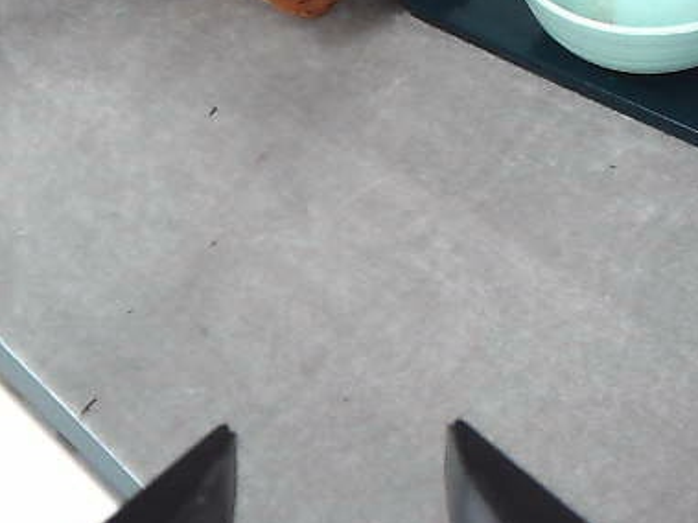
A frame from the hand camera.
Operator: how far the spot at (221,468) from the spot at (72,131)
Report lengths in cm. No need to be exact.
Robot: 37 cm
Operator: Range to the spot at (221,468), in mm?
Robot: 107 mm
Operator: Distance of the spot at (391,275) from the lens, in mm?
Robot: 357 mm
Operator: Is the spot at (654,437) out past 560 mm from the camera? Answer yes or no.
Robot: No
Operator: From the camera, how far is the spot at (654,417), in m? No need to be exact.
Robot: 0.30 m
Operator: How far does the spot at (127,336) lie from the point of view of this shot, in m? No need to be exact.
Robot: 0.38 m
